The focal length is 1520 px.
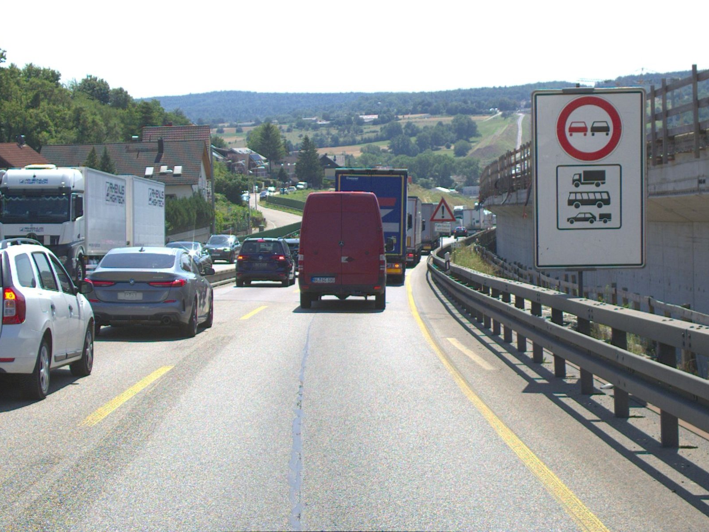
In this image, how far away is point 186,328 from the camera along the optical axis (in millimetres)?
23627

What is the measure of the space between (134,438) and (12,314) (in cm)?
209

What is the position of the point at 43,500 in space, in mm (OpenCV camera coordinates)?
(-1857, 1386, 9027)

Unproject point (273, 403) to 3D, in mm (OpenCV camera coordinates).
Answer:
(-789, 1320, 14703)

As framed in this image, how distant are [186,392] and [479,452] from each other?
4986 millimetres

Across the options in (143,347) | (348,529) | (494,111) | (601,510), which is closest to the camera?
(348,529)

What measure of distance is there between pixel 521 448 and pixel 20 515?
437 centimetres

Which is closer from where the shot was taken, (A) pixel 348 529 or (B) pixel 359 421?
(A) pixel 348 529

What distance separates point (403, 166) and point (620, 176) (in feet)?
121

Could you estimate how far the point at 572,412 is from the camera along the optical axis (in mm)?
14085

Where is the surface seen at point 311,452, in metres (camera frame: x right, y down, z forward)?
(-0.32, 1.37, 11.22)

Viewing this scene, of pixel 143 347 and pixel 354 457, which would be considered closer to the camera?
pixel 354 457

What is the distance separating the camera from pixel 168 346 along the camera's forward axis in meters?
22.0

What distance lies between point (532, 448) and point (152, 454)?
112 inches

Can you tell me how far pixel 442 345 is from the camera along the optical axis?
74.9 ft

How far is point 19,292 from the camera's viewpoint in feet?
44.7

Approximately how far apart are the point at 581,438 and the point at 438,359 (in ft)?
25.9

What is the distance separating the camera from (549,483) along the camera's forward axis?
993 centimetres

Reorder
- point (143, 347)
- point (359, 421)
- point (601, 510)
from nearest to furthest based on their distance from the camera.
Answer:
point (601, 510) < point (359, 421) < point (143, 347)

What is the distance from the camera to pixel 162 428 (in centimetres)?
1262

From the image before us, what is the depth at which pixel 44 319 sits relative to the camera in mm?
13977

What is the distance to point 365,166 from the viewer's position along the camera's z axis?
5378cm

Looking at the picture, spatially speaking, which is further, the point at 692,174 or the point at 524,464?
the point at 692,174
